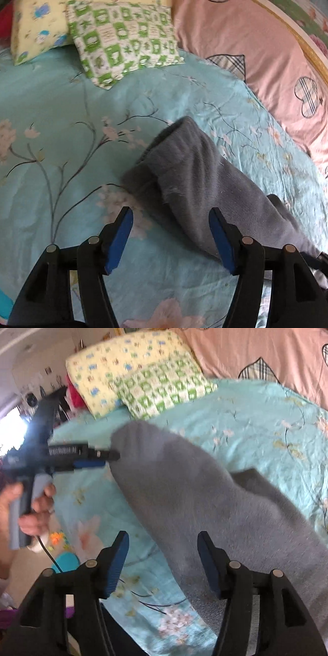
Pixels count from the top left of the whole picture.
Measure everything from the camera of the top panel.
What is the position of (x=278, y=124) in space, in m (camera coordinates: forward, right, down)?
(0.528, 0.488, -0.174)

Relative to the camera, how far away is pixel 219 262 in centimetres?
16.7

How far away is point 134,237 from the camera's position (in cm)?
14.9

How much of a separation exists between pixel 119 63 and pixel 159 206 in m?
0.290

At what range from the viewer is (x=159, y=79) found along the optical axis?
0.352m

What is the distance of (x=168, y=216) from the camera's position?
17.6 cm

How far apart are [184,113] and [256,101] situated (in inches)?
16.18

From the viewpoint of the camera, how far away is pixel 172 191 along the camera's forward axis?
5.78 inches

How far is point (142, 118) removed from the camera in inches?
10.05

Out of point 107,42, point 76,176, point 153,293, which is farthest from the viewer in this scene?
point 107,42

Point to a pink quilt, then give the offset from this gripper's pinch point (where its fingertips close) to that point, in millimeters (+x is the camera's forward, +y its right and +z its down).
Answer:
(262, 63), offset (275, 354, -420)

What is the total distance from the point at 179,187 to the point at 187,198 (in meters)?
0.013

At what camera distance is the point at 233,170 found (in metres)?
0.201

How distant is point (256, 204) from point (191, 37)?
574 millimetres

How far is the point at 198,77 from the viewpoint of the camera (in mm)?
447

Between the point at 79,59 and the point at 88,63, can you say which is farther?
the point at 79,59

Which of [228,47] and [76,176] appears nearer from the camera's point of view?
[76,176]

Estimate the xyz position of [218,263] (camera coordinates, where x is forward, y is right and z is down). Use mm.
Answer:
(166, 71, 130)

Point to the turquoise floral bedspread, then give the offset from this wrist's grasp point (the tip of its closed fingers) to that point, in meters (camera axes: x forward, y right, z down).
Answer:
(47,106), offset (0.053, -0.187, -0.131)
